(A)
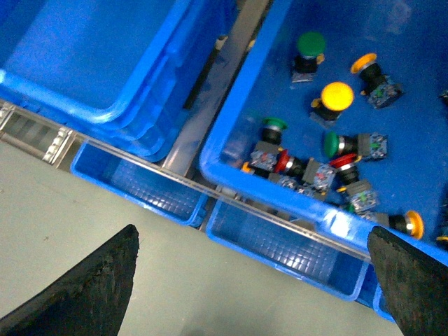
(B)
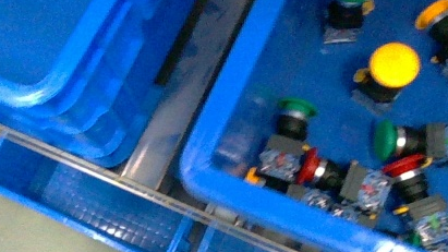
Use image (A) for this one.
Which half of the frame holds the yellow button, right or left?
right
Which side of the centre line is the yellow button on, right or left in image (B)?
right
